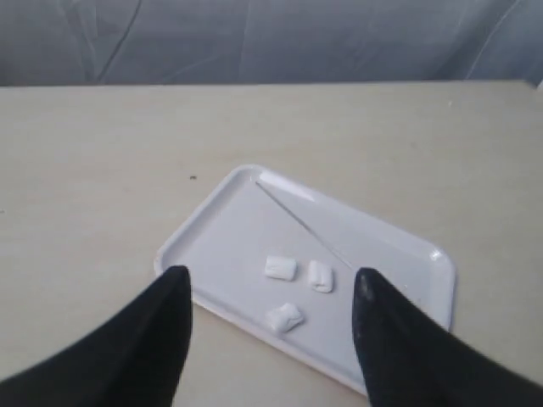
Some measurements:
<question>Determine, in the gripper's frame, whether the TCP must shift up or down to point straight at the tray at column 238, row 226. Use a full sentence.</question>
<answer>In the gripper's frame, pointing straight at the tray at column 238, row 226 requires the gripper to move down.</answer>
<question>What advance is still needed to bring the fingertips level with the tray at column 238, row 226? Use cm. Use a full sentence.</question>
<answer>To be level with the tray at column 238, row 226, the gripper must still advance 27.8cm.</answer>
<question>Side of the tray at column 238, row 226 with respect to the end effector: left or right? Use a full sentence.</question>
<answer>To grasp the tray at column 238, row 226, the jaws have to slide left.</answer>
